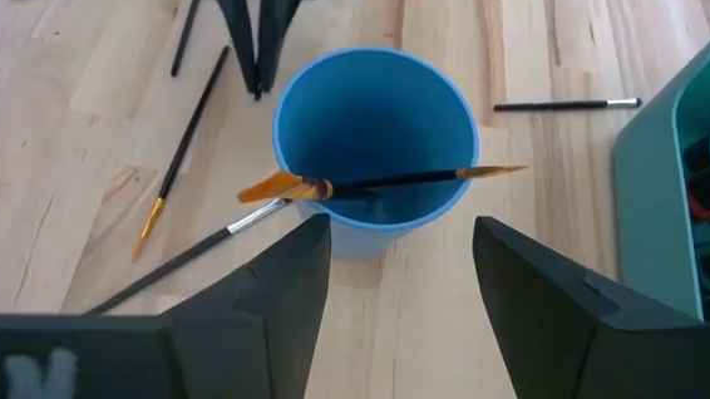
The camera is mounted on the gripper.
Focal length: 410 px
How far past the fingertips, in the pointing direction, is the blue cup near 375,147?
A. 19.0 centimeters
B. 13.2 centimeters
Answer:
B
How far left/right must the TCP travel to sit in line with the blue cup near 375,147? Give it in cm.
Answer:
left by 0.7 centimeters
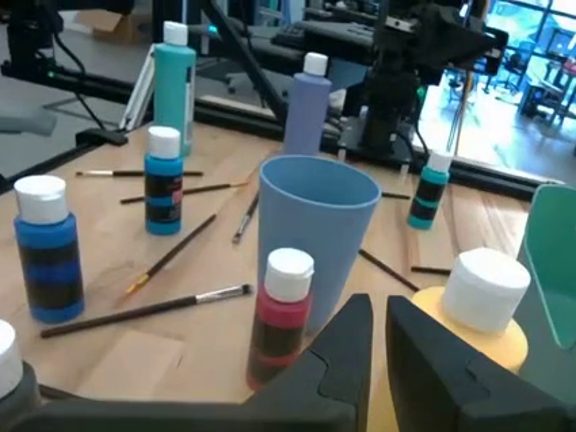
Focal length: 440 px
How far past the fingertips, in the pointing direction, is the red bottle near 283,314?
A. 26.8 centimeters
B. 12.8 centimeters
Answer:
B
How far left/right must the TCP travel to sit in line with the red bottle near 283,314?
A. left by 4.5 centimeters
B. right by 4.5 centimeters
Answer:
A
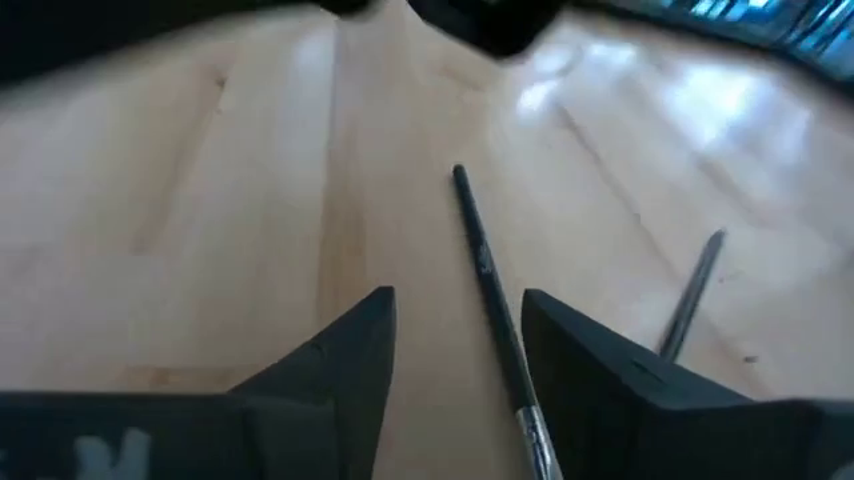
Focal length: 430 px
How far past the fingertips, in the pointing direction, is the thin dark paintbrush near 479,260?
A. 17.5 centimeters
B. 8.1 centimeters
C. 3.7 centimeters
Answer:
C
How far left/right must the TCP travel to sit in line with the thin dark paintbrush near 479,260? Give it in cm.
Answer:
right by 0.8 centimeters
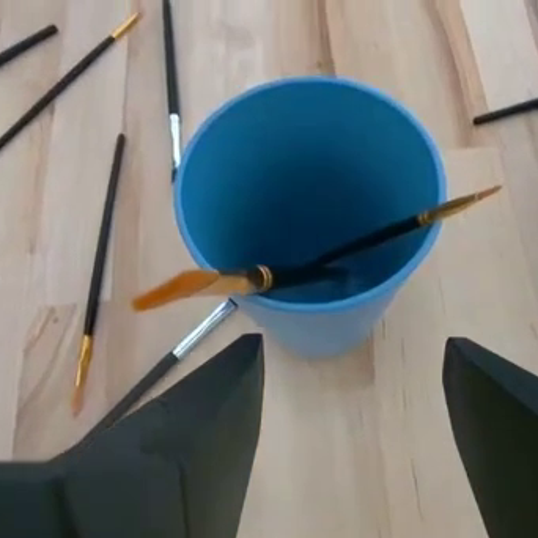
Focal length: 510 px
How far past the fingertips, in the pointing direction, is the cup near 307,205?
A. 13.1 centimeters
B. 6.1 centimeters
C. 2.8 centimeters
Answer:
A
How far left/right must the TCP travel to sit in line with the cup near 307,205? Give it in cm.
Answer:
left by 1.3 centimeters
